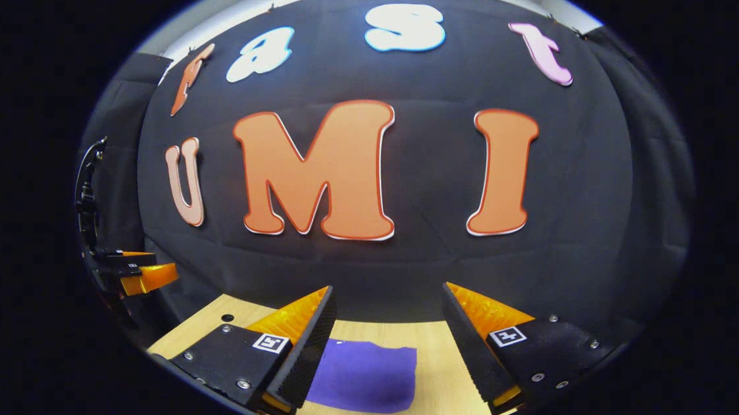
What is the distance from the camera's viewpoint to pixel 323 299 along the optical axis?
127 millimetres

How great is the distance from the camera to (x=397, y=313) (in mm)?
544

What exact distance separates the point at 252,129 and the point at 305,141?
0.14m

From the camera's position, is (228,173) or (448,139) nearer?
(448,139)

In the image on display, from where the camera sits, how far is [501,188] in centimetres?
36.6

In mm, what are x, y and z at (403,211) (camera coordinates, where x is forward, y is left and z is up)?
(403, -65, -10)

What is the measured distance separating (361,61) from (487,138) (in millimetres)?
298

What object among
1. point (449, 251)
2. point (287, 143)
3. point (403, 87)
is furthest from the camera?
point (449, 251)

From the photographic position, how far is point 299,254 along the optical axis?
1.551ft

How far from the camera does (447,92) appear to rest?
0.32 meters

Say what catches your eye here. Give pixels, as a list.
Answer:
- garment (363, 377)

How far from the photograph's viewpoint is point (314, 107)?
1.148ft

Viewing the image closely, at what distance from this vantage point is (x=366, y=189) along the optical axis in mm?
388

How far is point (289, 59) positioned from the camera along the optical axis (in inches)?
12.99

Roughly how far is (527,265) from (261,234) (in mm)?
700

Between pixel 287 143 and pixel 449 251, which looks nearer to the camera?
pixel 287 143

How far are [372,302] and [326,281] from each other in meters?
0.14

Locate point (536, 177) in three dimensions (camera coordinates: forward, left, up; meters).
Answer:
(0.350, -0.366, 0.074)
